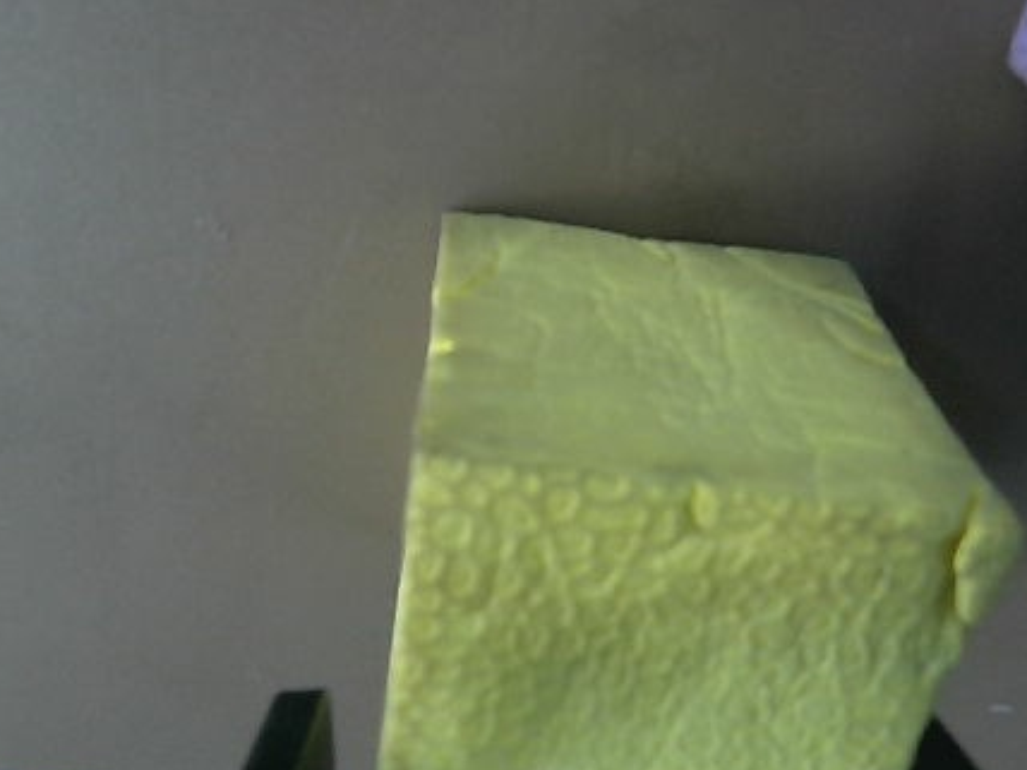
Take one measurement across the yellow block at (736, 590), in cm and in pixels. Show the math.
Real span ~ 5.5 cm
Edge pixels: (406, 550), (973, 620)
Span in the image = sqrt((973 - 406)**2 + (620 - 550)**2) = 571 px
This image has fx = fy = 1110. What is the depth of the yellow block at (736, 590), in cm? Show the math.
Distance from the camera = focal length * real span / span in the image = 1110 * 5.5 / 571 = 10.7 cm
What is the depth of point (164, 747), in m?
0.202
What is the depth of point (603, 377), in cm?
11.8
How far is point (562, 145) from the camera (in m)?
0.150
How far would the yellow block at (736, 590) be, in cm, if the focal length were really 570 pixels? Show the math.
Distance from the camera = focal length * real span / span in the image = 570 * 5.5 / 571 = 5.5 cm
